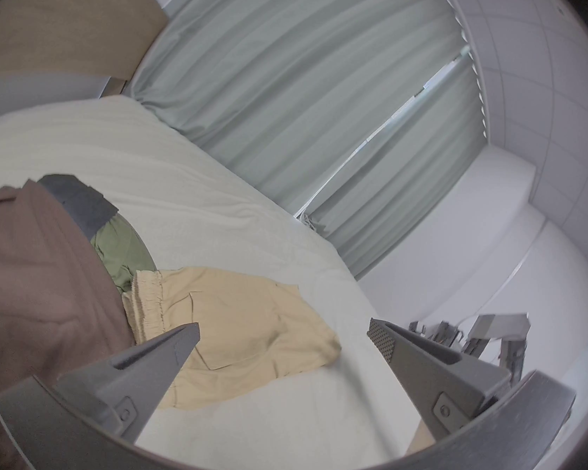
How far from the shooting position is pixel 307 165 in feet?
4.055

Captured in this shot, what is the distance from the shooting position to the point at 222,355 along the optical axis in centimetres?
21.2

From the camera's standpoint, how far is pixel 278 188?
50.74 inches

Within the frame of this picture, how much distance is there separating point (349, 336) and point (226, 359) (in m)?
0.539

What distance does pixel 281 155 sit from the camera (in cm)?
113.8

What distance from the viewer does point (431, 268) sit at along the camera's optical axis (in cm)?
179.7

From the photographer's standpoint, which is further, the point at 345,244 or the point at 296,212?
the point at 345,244

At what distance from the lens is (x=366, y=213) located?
1.689 metres

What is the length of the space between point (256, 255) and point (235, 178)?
65.2 cm

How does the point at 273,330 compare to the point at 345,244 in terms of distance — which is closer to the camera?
the point at 273,330

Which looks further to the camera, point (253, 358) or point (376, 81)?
point (376, 81)

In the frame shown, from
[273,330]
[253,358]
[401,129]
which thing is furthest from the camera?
[401,129]

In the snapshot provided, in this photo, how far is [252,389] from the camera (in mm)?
221

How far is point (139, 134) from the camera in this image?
479 millimetres

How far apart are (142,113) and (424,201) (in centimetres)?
253.6

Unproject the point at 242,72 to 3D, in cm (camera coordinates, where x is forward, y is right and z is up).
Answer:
(75.2, -26.1, 88.2)

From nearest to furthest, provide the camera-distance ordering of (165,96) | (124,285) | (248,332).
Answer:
1. (124,285)
2. (248,332)
3. (165,96)

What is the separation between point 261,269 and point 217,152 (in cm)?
85.3

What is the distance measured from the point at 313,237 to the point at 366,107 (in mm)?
1028

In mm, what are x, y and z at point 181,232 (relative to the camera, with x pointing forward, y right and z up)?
(369, -256, 7)

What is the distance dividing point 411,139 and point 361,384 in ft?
5.540

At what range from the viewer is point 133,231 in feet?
0.787

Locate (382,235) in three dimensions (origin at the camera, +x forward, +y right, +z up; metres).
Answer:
(1.908, 0.972, -0.010)
